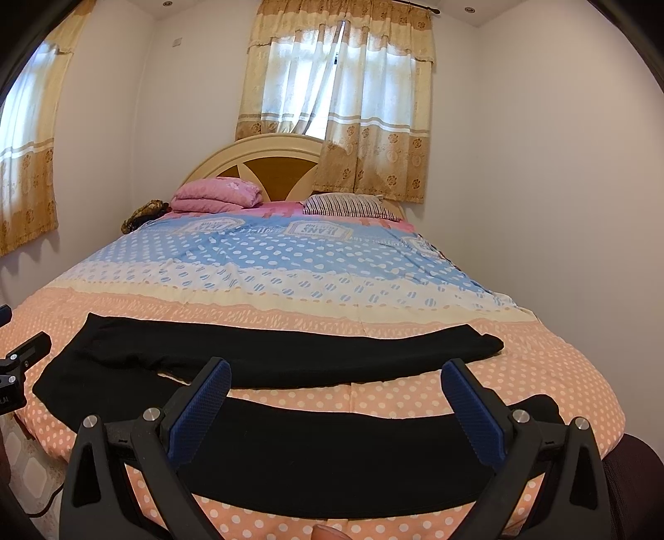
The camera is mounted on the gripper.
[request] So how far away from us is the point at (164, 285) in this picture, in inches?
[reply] roughly 22.4 in
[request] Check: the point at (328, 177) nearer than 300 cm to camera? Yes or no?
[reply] yes
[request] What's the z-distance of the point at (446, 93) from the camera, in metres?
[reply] roughly 1.516 m
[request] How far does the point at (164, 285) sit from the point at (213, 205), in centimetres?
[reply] roughly 102.3 cm
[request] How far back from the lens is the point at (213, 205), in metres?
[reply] roughly 1.408 m
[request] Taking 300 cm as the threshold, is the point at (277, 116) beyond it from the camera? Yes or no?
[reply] no
